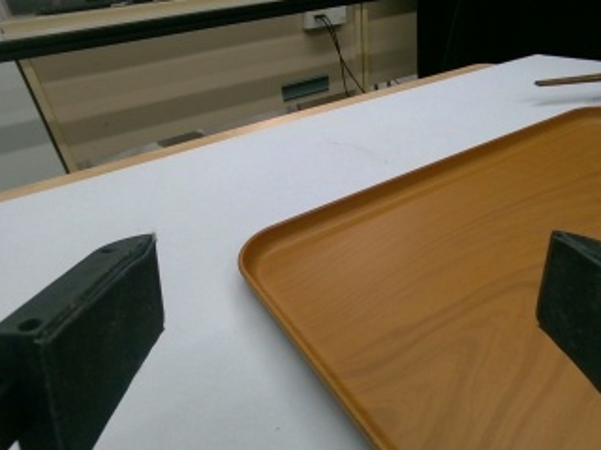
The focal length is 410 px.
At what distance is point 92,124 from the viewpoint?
1.281m

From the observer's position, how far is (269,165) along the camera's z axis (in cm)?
37.1

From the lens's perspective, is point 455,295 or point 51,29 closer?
point 455,295

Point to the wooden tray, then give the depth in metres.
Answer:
(511, 282), 0.202 metres

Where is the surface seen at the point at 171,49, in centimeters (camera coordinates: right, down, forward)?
(-40.9, -56.0, 129.2)

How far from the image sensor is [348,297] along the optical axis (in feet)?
0.681

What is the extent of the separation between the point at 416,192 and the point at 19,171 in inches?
51.03

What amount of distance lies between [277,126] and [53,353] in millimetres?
424

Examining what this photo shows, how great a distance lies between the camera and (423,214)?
0.873ft

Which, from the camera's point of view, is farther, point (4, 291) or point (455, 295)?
point (4, 291)

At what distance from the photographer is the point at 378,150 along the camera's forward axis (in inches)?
14.66

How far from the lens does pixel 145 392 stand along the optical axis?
0.571ft

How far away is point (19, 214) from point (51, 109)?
105.9 centimetres

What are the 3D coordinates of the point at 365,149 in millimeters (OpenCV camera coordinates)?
(61, -72, 382)

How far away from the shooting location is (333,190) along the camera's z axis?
1.038ft

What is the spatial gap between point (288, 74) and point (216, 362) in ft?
4.825

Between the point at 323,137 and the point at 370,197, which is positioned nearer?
the point at 370,197

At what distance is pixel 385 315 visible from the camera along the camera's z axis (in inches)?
7.61
